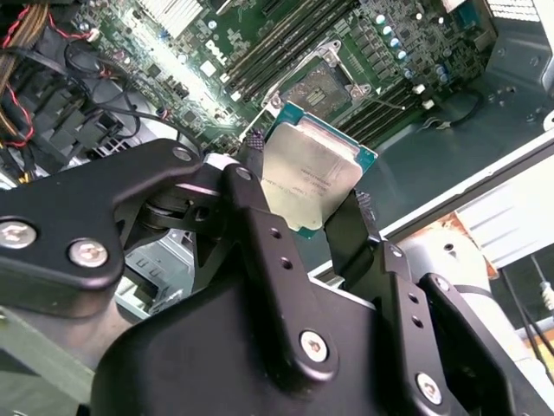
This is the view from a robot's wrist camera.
Give me the depth of the small flat silvery square cpu at (312, 173). 144 millimeters.
Camera distance of point (164, 61)? 355 millimeters.
How much is the distance from point (330, 193) to the small flat silvery square cpu at (312, 173)? 13 millimeters.
Which is nearer to the camera, would you say: point (402, 132) or point (335, 179)? Point (335, 179).
Looking at this photo, what's the depth of point (251, 330)? 68 millimeters.
what depth is point (330, 193) at 149 millimeters.
Point (35, 121): less than 230 millimeters from camera? Return a boolean. False
What's the spatial distance between point (164, 61) and point (335, 179)? 288 millimeters.
